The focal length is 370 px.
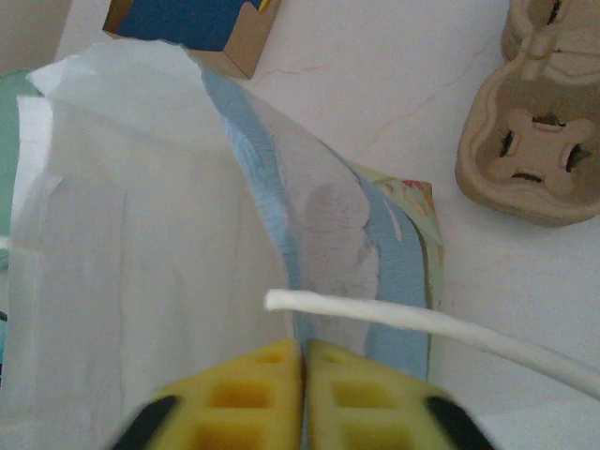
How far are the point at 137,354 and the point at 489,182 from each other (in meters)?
0.246

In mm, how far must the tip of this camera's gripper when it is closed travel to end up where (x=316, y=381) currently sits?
25

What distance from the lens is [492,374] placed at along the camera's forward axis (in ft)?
1.011

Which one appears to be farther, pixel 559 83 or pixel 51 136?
pixel 559 83

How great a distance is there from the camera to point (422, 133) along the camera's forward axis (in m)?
0.358

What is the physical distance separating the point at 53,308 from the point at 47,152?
0.220 ft

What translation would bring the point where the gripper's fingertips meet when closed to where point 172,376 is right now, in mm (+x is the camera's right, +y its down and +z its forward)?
(-65, 43, 92)

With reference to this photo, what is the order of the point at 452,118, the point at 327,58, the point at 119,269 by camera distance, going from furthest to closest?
the point at 327,58, the point at 452,118, the point at 119,269

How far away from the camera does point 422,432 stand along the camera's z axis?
5.5 cm

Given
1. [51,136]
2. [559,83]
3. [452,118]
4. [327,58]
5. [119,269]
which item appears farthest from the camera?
[327,58]

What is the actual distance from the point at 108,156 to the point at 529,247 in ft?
1.057

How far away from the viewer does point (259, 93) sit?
43.5 cm

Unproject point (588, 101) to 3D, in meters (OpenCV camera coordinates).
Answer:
(0.201, -0.085, 0.252)

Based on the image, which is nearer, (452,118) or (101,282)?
(101,282)

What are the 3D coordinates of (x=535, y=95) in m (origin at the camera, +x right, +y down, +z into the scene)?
(0.174, -0.095, 0.267)

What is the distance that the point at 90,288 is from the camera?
16.8 cm

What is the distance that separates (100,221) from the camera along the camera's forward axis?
17.3cm

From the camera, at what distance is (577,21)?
27.6 cm

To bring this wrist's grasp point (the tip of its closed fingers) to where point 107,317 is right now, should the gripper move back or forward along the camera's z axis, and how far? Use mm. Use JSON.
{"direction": "forward", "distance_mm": 79}

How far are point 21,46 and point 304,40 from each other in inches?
20.08

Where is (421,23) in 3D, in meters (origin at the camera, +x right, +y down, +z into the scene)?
(0.126, -0.206, 0.374)

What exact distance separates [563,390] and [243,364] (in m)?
0.324

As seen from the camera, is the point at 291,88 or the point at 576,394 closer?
the point at 576,394

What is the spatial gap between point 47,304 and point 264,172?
0.405 feet

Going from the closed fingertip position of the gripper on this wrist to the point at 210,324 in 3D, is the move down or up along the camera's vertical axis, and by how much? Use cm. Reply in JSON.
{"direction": "down", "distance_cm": 2.1}

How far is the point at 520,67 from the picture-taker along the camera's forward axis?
0.259 m

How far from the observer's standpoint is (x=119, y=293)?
0.178 m
